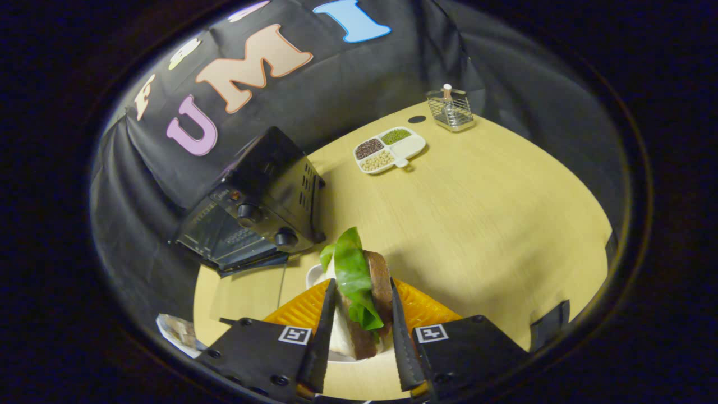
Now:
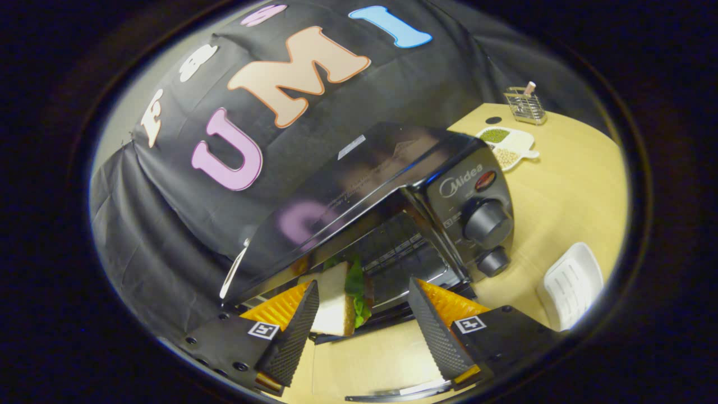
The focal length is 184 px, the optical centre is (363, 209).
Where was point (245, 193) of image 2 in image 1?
[204, 157]
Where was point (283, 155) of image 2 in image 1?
[232, 131]
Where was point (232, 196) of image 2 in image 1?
[194, 160]
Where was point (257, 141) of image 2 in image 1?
[213, 121]
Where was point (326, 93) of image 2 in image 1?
[267, 86]
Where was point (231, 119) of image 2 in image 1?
[197, 104]
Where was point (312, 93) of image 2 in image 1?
[256, 86]
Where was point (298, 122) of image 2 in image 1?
[243, 108]
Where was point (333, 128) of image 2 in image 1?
[270, 113]
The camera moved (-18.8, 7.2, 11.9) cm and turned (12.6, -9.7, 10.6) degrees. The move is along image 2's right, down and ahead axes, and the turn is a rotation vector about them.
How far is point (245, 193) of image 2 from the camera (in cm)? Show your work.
Same point in image 1: (204, 157)
Lens distortion: too large to triangulate
Estimated depth: about 56.2 cm
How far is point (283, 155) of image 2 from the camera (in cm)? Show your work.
Same point in image 1: (232, 131)
Lens distortion: too large to triangulate
Estimated depth: about 50.8 cm
